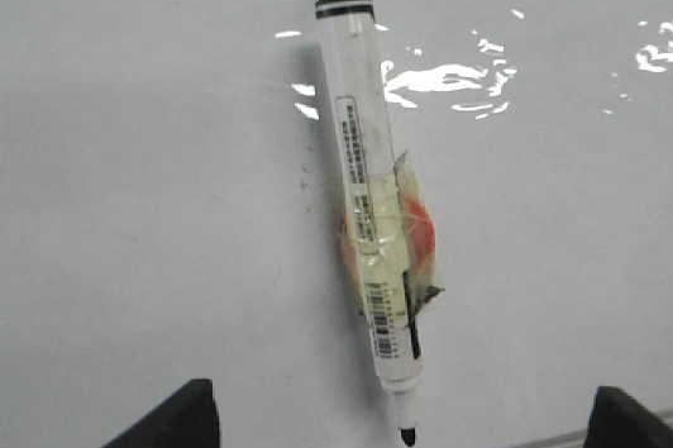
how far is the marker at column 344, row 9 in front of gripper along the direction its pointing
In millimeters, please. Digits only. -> 71
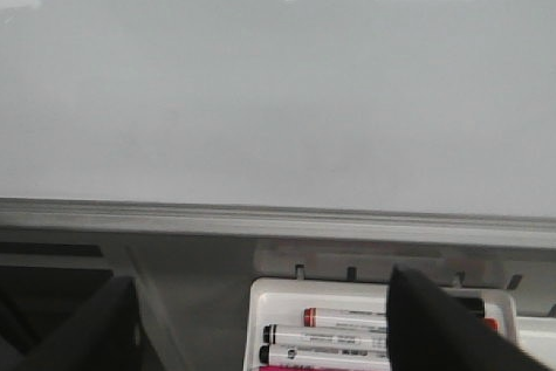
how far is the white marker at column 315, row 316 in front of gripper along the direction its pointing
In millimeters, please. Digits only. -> 266
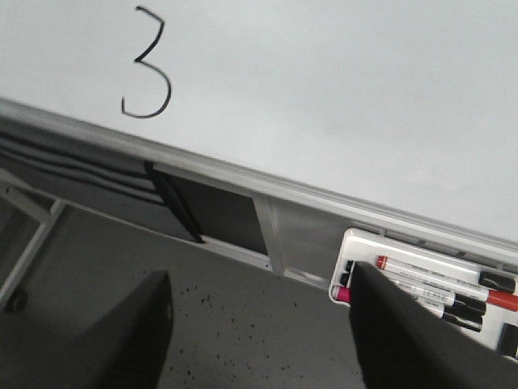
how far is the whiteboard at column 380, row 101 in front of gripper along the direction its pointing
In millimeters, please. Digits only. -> 170
